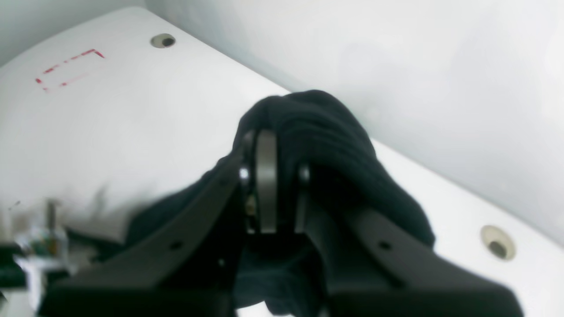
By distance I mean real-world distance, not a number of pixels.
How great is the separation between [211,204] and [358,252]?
45 millimetres

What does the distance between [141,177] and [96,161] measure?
0.097 meters

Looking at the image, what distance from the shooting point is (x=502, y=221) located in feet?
1.531

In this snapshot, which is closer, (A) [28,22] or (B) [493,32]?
(B) [493,32]

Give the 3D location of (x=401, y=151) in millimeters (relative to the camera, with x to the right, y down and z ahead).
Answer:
(280, -18, 569)

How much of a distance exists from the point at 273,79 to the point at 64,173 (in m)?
0.509

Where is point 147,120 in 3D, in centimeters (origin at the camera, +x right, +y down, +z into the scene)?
(-29.5, -8.4, 52.7)

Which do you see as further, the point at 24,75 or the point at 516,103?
the point at 24,75

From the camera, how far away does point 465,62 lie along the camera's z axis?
402mm

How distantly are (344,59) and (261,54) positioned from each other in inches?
9.35

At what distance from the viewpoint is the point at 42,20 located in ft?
2.106

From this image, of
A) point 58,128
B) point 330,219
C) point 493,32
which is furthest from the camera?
point 58,128

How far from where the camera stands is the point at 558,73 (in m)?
0.341

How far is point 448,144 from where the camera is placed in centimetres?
49.8

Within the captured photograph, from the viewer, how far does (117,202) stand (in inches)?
16.52

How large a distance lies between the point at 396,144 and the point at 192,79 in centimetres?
52.5

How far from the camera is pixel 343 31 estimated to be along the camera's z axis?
0.493 meters

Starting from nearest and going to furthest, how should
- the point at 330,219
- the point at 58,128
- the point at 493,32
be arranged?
the point at 330,219 → the point at 493,32 → the point at 58,128

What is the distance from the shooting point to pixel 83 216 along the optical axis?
40.0cm

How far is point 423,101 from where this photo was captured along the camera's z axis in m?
0.479

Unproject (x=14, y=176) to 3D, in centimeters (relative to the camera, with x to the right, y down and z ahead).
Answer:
(-48.3, 3.2, 42.7)

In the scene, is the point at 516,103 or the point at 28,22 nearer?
the point at 516,103

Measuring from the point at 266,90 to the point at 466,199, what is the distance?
50.4 cm
